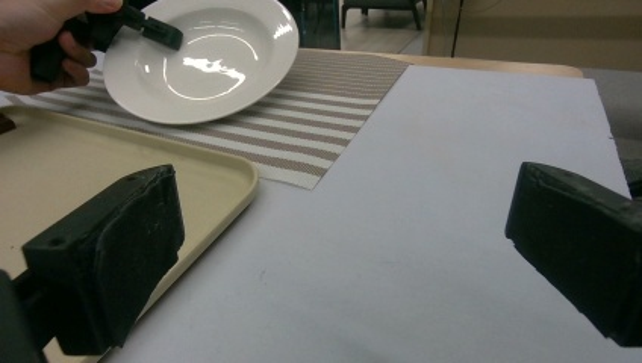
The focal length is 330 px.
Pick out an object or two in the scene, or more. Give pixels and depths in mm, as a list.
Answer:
- striped placemat (318, 114): 325 mm
- pale tabletop (455, 188): 220 mm
- beige tray (84, 174): 267 mm
- white plate (200, 61): 376 mm

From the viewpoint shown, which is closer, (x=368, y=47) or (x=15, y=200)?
(x=15, y=200)

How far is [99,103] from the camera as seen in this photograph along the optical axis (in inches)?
15.59

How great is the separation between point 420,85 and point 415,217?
0.21 meters

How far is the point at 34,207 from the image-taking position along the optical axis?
0.24 m

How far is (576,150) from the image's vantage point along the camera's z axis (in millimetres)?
241

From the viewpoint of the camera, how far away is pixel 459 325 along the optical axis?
0.480ft

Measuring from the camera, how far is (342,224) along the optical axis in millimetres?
204

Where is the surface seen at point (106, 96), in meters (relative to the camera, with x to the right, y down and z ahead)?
(-0.269, -0.108, 0.412)

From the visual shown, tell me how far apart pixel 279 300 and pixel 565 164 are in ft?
0.71

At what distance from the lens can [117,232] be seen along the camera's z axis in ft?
0.21

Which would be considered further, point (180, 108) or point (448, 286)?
point (180, 108)

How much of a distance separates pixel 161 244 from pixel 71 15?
0.36 meters

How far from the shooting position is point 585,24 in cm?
117.6

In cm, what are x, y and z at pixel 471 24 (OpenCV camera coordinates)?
(60.3, -62.5, 130.5)

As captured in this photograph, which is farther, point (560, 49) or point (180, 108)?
point (560, 49)

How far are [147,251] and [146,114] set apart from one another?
0.30 m

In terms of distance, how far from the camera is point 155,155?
0.28 meters
